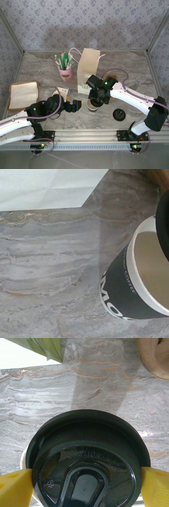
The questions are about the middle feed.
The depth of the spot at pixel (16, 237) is 301mm.
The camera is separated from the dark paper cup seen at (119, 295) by 245mm.
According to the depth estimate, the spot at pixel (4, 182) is 250mm from the camera.
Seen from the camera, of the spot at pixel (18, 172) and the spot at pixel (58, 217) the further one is the spot at pixel (58, 217).
